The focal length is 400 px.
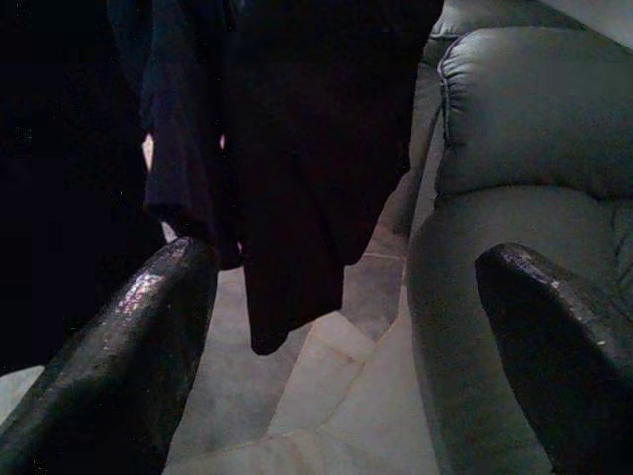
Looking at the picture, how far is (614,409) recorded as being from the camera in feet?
0.202

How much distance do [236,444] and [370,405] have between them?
0.274 metres

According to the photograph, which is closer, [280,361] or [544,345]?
[544,345]

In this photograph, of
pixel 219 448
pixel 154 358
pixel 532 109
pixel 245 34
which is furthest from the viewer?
pixel 219 448

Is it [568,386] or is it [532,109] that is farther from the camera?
[532,109]

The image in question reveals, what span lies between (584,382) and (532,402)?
0.018m

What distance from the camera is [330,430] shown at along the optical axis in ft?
2.586

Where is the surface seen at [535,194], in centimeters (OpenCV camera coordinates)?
(29.3, -5.2, 53.5)

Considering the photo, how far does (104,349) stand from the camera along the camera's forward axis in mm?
60

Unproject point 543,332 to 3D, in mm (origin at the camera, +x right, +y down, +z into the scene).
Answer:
(42, 19, 75)

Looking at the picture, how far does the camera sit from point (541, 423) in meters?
0.078

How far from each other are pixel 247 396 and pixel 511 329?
2.704ft

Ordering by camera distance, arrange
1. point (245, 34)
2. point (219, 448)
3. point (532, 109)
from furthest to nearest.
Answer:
point (219, 448) → point (532, 109) → point (245, 34)

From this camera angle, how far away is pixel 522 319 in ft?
0.268

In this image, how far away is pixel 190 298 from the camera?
0.256 ft

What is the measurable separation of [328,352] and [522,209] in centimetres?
52.9

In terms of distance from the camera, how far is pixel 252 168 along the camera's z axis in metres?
0.350

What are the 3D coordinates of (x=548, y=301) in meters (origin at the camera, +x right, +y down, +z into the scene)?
(0.042, 0.012, 0.073)

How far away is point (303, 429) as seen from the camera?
78.8cm

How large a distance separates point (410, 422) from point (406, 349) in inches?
5.92

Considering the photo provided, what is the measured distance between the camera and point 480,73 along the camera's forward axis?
55.0 centimetres

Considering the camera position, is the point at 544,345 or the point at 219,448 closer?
the point at 544,345

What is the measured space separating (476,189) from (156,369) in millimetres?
548
